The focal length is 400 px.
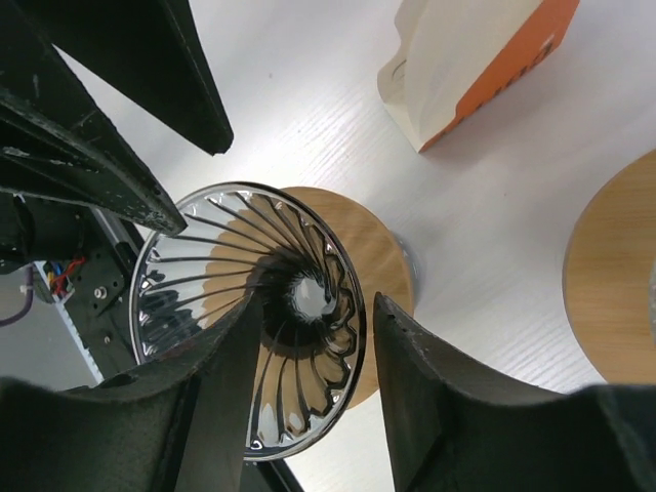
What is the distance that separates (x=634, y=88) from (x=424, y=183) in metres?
0.15

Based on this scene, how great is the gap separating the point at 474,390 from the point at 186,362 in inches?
2.24

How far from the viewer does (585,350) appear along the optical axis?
15.8 centimetres

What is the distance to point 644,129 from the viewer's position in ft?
0.87

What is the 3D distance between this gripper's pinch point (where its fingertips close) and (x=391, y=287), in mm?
53

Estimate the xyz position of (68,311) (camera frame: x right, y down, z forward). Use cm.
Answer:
(-30.8, 7.3, 47.2)

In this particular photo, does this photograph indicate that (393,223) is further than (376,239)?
Yes

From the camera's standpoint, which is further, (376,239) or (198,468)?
(376,239)

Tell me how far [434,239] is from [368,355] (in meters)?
0.15

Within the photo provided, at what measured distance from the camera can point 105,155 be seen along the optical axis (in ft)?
0.33

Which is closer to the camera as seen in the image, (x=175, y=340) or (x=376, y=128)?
(x=175, y=340)

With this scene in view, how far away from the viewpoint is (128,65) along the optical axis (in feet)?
0.42

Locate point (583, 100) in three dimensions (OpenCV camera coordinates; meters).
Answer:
(0.180, -0.104, 0.279)

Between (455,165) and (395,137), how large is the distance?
54mm

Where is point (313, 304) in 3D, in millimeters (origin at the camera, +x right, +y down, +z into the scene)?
(-8, 31, 225)

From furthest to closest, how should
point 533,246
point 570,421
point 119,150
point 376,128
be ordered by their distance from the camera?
1. point 376,128
2. point 533,246
3. point 119,150
4. point 570,421

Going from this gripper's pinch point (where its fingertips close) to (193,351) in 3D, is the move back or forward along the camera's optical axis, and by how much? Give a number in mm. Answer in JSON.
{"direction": "back", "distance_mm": 59}

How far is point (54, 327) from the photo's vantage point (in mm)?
488

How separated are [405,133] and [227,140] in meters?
0.21

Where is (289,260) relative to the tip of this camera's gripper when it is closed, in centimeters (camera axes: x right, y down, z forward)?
(-1.7, -1.4, 6.8)

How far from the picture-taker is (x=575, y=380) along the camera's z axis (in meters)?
0.28

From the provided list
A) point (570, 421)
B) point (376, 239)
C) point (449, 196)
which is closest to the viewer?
point (570, 421)

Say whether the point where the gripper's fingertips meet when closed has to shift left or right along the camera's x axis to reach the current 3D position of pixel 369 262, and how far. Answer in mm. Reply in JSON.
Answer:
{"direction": "right", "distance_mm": 24}

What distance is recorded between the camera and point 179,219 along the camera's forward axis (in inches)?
5.16

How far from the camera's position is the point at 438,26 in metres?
0.24

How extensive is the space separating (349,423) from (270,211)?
250 millimetres

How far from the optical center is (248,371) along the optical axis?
0.12 metres
